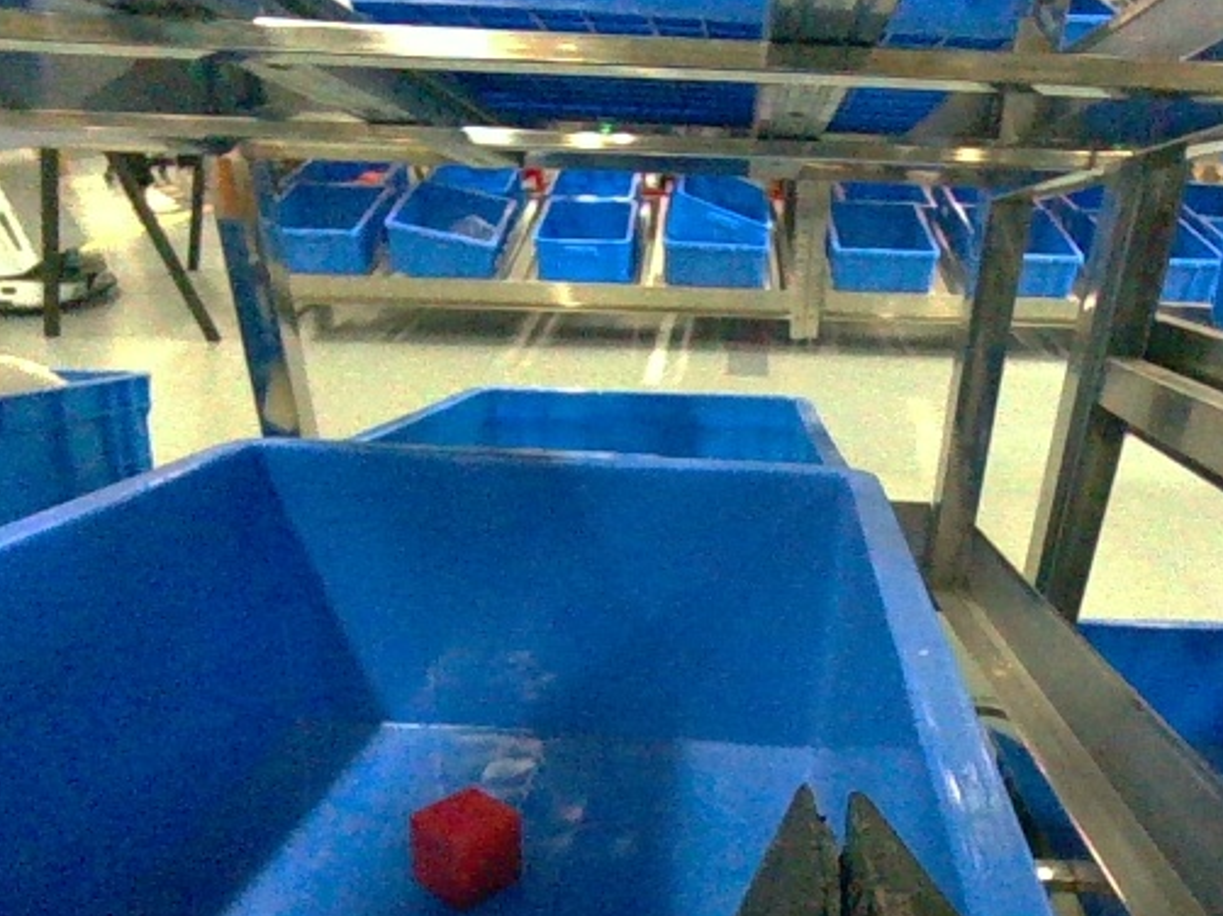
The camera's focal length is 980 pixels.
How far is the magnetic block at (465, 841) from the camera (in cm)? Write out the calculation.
True span ≈ 5.3 cm
Edges: (465, 790), (465, 909)
Span in pixels = 909 − 790 = 119 px
Depth = focal length × true span ÷ span in pixels = 980 × 5.3 ÷ 119 = 43.6 cm
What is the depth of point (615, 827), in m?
0.498
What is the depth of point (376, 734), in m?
0.568
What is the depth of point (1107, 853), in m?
0.533
